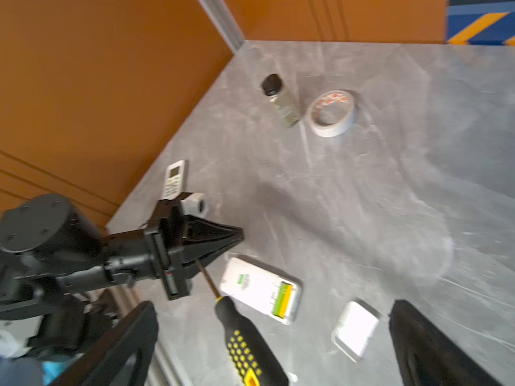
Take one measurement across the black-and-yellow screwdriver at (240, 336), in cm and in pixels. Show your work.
True size ≈ 2.7 cm
Endpoints: (225, 344), (256, 328)
Size in the image = √((256 - 225)² + (344 - 328)²) = 35 px
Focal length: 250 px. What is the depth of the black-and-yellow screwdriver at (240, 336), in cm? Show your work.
Depth = focal length · true size / size in the image = 250 · 2.7 / 35 = 19.3 cm
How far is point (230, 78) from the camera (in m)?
0.78
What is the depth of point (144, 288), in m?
0.54
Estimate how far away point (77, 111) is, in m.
0.62
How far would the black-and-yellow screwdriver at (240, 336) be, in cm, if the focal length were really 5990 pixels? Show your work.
Depth = focal length · true size / size in the image = 5990 · 2.7 / 35 = 462.1 cm
